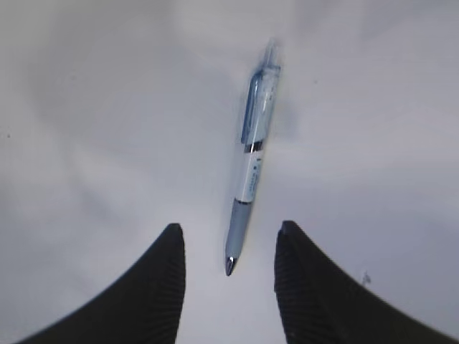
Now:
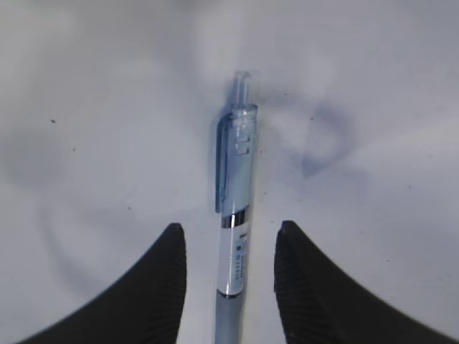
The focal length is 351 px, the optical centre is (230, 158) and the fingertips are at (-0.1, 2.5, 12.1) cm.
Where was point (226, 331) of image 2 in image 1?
[236, 233]
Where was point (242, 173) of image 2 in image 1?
[264, 114]
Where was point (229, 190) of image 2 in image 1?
[253, 125]
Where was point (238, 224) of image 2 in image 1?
[256, 150]
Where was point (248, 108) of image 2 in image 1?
[274, 68]
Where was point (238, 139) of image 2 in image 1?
[265, 88]
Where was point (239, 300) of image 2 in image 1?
[249, 208]
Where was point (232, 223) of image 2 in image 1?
[251, 150]
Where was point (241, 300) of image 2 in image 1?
[250, 208]
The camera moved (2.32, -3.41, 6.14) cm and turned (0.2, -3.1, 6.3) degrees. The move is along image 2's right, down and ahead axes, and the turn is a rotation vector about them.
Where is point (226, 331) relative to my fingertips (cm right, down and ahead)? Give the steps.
Match in image 1: (236, 233)
Lens distortion: small
With the camera's turn undone = (236, 233) rotated by (-0.2, 3.1, -6.3) degrees = (263, 232)
Disparity in y = 232 − 331 = -99 px
Pixels from centre = 232 − 158 = 74 px
Depth = (focal length × move down − pixels from centre × move ahead) ÷ disparity = (351 × (-3.41) − 74 × 6.14) ÷ (-99) = (-1196.91 − 454.36) ÷ (-99) = -1651.27 ÷ (-99) = 16.7 cm
Right of the camera = (x − centre x) × depth ÷ focal length = (226 − 230) × 16.7 ÷ 351 = -0.2 cm
Down from the camera = (y − centre y) × depth ÷ focal length = (331 − 158) × 16.7 ÷ 351 = 8.2 cm
Offset = (right, down, depth) − fingertips = (-0.2, 8.2, 16.7) − (-0.1, 2.5, 12.1) = (-0.1, 5.7, 4.6) cm
Between the fingers? no
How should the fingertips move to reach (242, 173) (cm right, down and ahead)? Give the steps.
Match in image 1: (264, 114)
Lens distortion: small
With the camera's turn undone = (264, 114) rotated by (-0.2, 3.1, -6.3) degrees = (278, 110)
Disparity in y = 110 − 173 = -63 px
Pixels from centre = 110 − 158 = -48 px
Depth = (focal length × move down − pixels from centre × move ahead) ÷ disparity = (351 × (-3.41) − (-48) × 6.14) ÷ (-63) = (-1196.91 − (-294.72)) ÷ (-63) = -902.19 ÷ (-63) = 14.3 cm
Right of the camera = (x − centre x) × depth ÷ focal length = (242 − 230) × 14.3 ÷ 351 = 0.5 cm
Down from the camera = (y − centre y) × depth ÷ focal length = (173 − 158) × 14.3 ÷ 351 = 0.6 cm
Offset = (right, down, depth) − fingertips = (0.5, 0.6, 14.3) − (-0.1, 2.5, 12.1) = (0.6, -1.9, 2.2) cm
Between the fingers? no
